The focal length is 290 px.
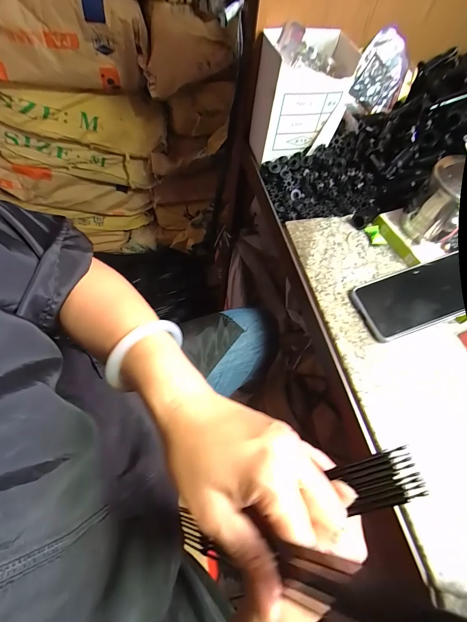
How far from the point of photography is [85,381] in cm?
36.5

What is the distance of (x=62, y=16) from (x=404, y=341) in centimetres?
92.8

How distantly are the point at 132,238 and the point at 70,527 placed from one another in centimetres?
125.1

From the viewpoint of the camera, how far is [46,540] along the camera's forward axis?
0.17 m

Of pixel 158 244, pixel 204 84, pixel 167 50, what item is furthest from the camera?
pixel 158 244

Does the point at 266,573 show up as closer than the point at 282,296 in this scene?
Yes

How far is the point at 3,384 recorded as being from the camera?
0.18m

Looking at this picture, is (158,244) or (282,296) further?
(158,244)

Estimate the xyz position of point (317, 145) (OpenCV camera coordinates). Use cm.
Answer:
(13.6, -26.9, 47.2)

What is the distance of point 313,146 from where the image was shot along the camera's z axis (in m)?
0.47

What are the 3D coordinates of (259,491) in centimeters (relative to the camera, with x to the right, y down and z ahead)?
(1.3, 9.1, 14.5)

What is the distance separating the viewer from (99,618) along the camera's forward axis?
195 millimetres

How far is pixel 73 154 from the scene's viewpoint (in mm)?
925

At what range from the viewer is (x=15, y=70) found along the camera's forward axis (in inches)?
27.60

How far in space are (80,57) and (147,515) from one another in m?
0.95

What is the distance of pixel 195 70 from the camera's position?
769 millimetres

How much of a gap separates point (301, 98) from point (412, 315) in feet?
1.10

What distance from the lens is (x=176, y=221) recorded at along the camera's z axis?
1255 millimetres

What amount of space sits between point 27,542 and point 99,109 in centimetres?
99.1

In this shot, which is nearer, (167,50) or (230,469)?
(230,469)

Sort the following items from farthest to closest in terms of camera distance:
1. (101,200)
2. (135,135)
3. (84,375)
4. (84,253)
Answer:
(101,200) → (135,135) → (84,375) → (84,253)

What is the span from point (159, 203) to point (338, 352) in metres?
1.03

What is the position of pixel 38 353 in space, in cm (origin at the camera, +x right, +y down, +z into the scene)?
(-15.1, 3.3, 22.5)
